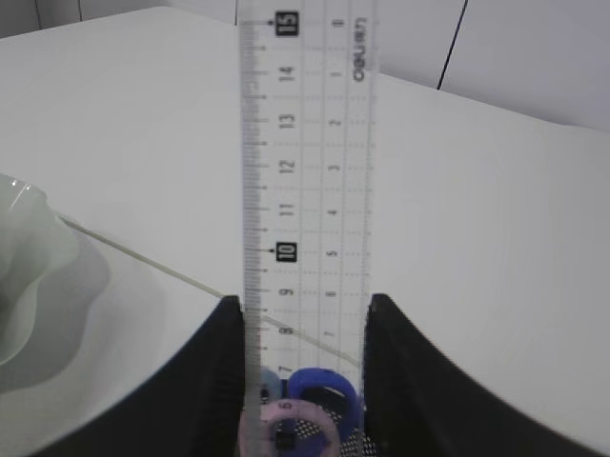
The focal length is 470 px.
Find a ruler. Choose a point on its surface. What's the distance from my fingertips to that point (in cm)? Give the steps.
Where the fingertips would meet: at (302, 308), depth ≈ 12.1 cm
Ruler: at (308, 49), depth ≈ 9.9 cm
Forward = object depth - fingertip depth = 9.9 - 12.1 = -2.2 cm
Right of the fingertips ≈ 0.1 cm
Down from the fingertips ≈ -5.9 cm
Distance = sqrt(forward^2 + right^2 + down^2) = sqrt((-2.2)^2 + 0.1^2 + (-5.9)^2) = 6.3 cm
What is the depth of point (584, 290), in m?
0.40
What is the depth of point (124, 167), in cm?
45.7
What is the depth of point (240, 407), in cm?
10.7
